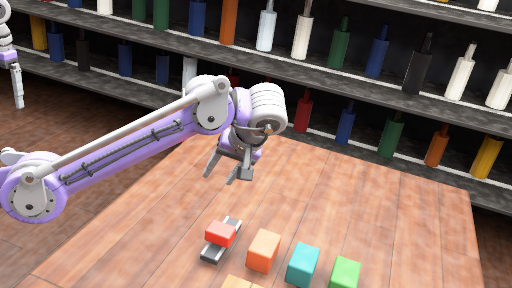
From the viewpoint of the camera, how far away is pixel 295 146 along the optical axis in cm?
157.9

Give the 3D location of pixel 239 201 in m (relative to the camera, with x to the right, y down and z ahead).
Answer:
(-0.049, 0.169, 1.238)

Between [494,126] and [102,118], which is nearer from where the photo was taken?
[494,126]

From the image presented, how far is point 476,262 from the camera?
1149 mm

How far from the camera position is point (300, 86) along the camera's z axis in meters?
2.827

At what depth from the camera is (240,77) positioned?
2952 millimetres

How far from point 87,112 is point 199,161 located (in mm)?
2246

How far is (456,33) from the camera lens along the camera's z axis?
93.45 inches

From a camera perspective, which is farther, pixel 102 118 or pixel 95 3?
pixel 102 118

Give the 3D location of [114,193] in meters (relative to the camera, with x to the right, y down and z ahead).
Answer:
(-0.836, 0.293, 2.486)

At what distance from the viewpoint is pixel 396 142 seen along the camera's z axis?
2.375 metres

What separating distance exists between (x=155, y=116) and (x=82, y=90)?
3.191 meters

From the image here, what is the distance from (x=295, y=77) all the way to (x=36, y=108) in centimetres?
215.7

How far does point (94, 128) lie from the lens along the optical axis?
3109 millimetres

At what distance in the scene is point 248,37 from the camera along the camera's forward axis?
9.195 ft

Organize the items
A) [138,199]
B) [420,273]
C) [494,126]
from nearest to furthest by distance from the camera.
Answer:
[420,273] → [138,199] → [494,126]

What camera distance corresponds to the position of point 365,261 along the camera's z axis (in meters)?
1.092

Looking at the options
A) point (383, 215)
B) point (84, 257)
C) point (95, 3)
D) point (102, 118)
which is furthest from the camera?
point (102, 118)

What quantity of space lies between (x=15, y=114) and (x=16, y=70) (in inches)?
94.38

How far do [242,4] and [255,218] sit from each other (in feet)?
6.253

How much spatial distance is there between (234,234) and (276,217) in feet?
0.659

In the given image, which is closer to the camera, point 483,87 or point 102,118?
point 483,87

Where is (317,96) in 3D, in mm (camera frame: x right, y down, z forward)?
(412, -318, 2816)
